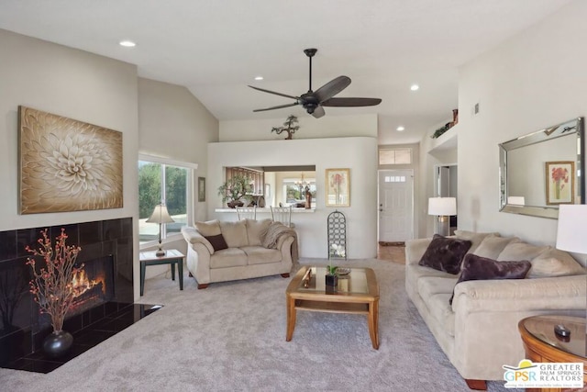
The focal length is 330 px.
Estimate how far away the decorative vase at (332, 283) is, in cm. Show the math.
Edges: (331, 274), (331, 293)
Physical size ≈ 19.5 cm
Size in pixels = 293 - 274 = 19 px
Depth = focal length · physical size / size in pixels = 330 · 19.5 / 19 = 338.7 cm
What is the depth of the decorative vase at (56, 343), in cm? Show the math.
Edges: (43, 343), (72, 343)
Physical size ≈ 24.0 cm
Size in pixels = 72 - 43 = 29 px
Depth = focal length · physical size / size in pixels = 330 · 24.0 / 29 = 273.1 cm
